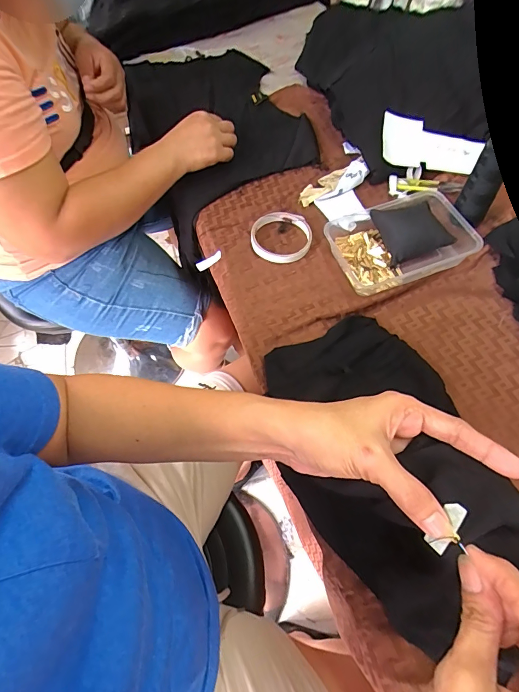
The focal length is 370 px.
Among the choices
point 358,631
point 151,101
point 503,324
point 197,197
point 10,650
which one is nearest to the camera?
point 10,650

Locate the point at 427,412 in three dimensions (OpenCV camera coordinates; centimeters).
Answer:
(11.7, 4.7, 26.0)

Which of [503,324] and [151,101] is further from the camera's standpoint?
[151,101]

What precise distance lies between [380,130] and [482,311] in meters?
0.306

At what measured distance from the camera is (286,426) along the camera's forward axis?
259 millimetres

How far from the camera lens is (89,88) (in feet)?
1.729

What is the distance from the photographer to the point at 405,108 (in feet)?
1.814

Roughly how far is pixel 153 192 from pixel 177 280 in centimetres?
20.3

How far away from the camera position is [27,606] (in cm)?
20.4

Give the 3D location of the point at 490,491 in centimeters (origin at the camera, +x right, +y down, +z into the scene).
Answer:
(14.7, 9.3, 23.6)

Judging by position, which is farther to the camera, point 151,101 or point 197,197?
point 151,101

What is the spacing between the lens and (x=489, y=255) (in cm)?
49.9

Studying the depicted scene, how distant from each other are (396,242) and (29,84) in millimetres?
517

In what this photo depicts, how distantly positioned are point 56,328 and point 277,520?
2.326ft

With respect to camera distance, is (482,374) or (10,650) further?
(482,374)

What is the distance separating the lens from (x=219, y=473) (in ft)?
1.721

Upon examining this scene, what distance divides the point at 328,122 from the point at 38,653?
0.773 meters

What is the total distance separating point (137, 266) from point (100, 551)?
1.715 ft

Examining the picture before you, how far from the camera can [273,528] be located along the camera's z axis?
0.987m

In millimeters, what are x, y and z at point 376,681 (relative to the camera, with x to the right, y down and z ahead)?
(106, 303, 335)

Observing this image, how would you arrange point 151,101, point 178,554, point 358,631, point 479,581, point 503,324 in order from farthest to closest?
point 151,101
point 503,324
point 178,554
point 358,631
point 479,581

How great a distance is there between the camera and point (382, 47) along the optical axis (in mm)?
593

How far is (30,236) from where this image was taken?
487 mm
